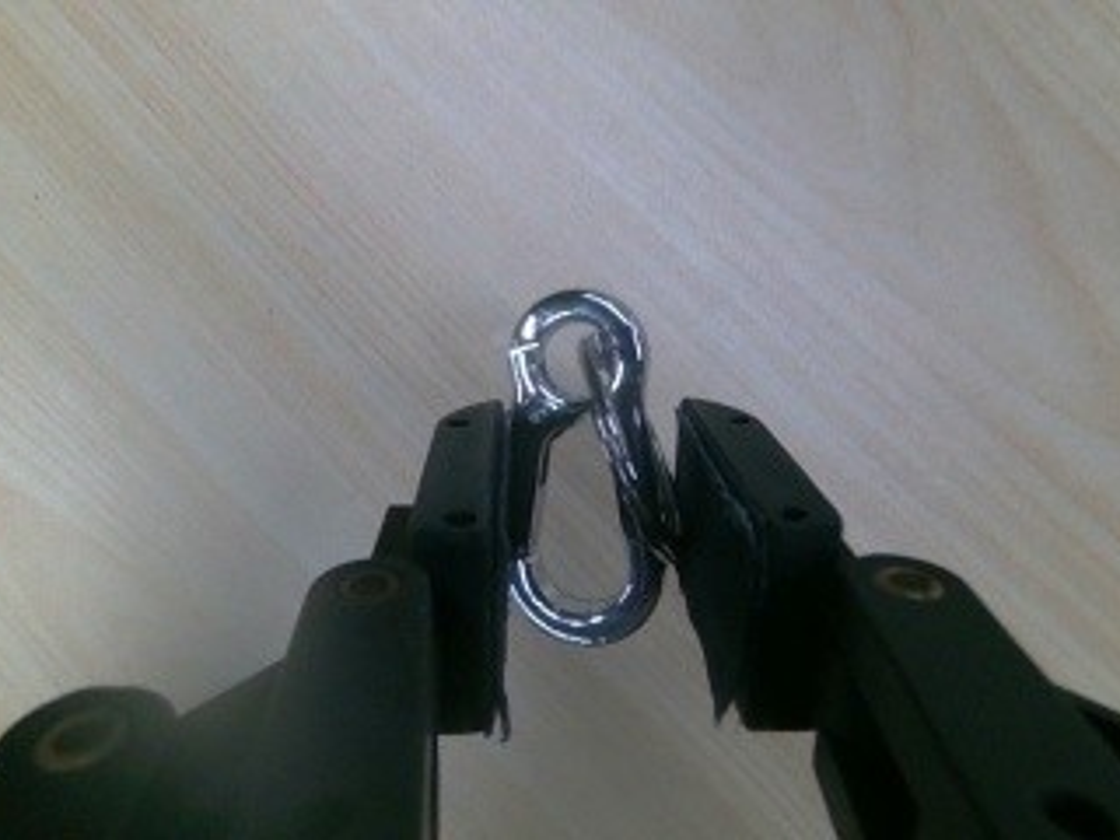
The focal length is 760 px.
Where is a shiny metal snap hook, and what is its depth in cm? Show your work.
Location: (579, 621)
Edge pixels: (593, 292), (593, 642)
Size in the image = 642 - 292 = 350 px
True size ≈ 4.3 cm
Distance from the camera = focal length * true size / size in the image = 760 * 4.3 / 350 = 9.3 cm
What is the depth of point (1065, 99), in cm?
13.5
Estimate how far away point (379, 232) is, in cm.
14.3
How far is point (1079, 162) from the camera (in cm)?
13.6
